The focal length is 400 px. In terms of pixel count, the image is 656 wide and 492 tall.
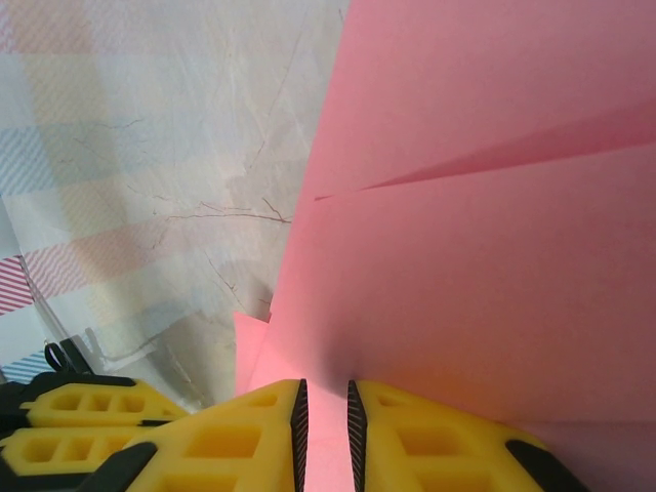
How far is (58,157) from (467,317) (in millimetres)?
244

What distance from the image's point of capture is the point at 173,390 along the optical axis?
20.7 cm

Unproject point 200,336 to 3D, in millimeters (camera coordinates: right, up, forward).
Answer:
(-47, -34, 155)

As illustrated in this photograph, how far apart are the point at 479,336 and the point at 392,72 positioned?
4.4 centimetres

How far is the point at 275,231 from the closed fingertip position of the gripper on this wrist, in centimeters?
4.1

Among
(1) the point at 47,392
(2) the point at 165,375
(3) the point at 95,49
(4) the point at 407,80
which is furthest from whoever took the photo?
(2) the point at 165,375

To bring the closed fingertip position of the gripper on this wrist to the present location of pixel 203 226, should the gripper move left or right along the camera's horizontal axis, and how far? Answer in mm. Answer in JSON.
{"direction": "left", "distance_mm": 38}

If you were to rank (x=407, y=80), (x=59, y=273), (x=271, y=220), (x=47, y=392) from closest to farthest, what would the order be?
(x=407, y=80), (x=271, y=220), (x=47, y=392), (x=59, y=273)

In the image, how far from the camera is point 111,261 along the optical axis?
21.5 cm

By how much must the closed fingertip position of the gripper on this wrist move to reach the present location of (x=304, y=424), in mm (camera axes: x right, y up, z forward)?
(-6, -6, 1)

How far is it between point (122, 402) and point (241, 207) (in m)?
0.114

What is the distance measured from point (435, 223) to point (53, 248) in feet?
1.184

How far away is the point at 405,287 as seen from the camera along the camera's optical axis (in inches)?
2.88

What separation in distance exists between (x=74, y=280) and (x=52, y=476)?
0.219 m

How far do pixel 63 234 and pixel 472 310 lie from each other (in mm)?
304

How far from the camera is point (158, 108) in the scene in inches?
4.74

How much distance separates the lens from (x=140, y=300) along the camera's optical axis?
7.77 inches

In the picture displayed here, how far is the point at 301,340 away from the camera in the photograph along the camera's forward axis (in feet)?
0.336

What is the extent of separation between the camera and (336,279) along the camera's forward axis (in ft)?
0.281

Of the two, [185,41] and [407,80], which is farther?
[185,41]

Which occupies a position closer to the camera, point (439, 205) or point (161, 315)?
point (439, 205)

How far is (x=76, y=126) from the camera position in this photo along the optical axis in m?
0.184

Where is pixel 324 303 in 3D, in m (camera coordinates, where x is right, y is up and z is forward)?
(0.000, -0.013, 0.091)

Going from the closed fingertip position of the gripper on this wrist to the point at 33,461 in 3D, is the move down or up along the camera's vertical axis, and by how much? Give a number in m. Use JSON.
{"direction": "down", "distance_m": 0.037}

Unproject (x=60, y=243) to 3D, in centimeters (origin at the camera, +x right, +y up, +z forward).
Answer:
(-19.9, 0.3, 30.3)

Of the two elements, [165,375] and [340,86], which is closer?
[340,86]

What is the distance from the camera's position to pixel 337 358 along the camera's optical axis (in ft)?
0.307
